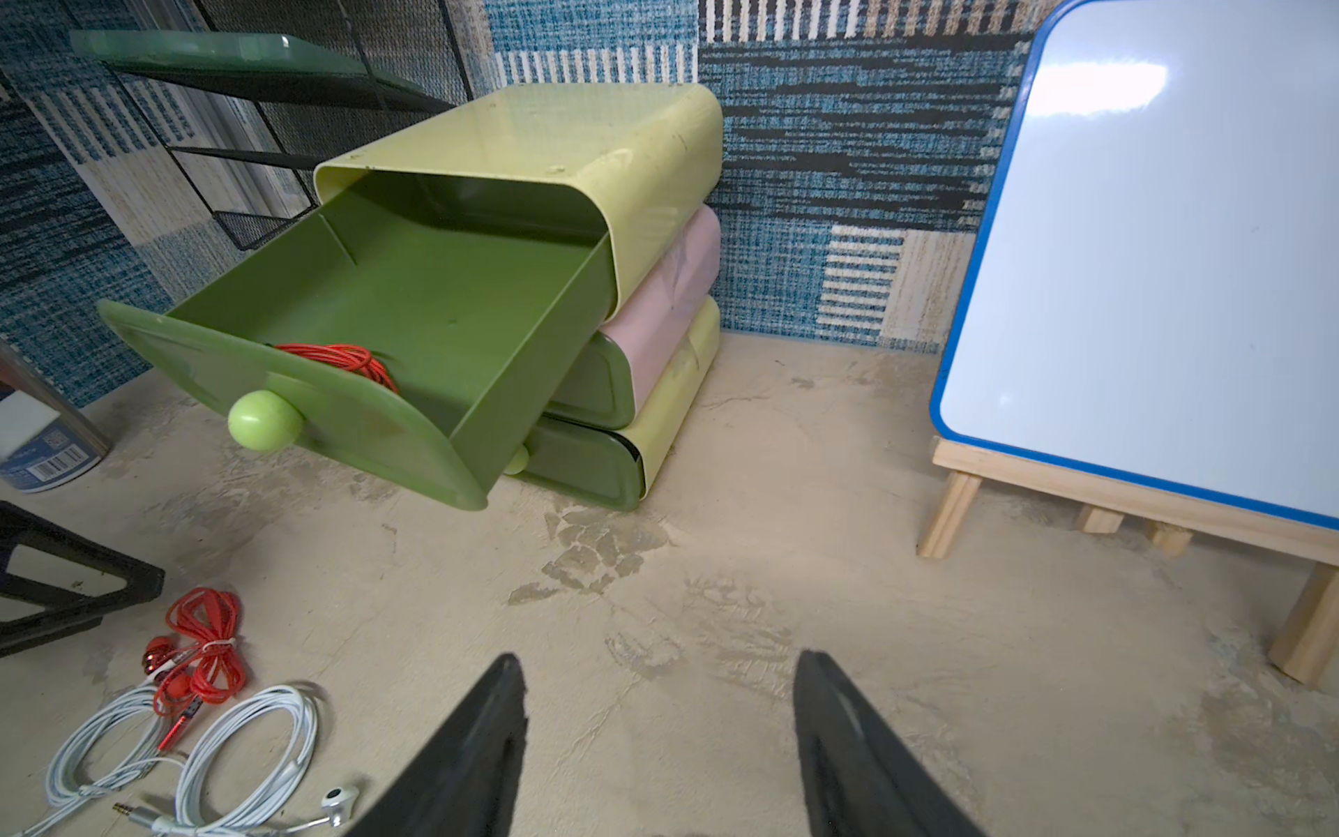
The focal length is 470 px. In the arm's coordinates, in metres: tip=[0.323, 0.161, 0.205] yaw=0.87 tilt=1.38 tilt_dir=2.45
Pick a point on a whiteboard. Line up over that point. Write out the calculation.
Whiteboard: pixel (1141, 353)
Going straight down, the gripper lands: below the picture
Gap right in the picture ≈ 0.243 m
Gap up in the picture ≈ 0.165 m
Picture right, in the arm's axes = (cos(yaw), sin(yaw)) = (cos(0.87), sin(0.87)) = (0.645, 0.764)
Picture up, in the arm's axes = (-sin(yaw), cos(yaw)) = (-0.764, 0.645)
Move = gap right × picture right + gap up × picture up = 0.243 × (0.645, 0.764) + 0.165 × (-0.764, 0.645) = (0.031, 0.292) m
New position = tip + move = (0.323, 0.161) + (0.031, 0.292) = (0.354, 0.453) m
Distance to move = √(0.031² + 0.292²) = 0.294 m
Lined up before moving (within 0.02 m)? 0.294 ≥ 0.02, so no
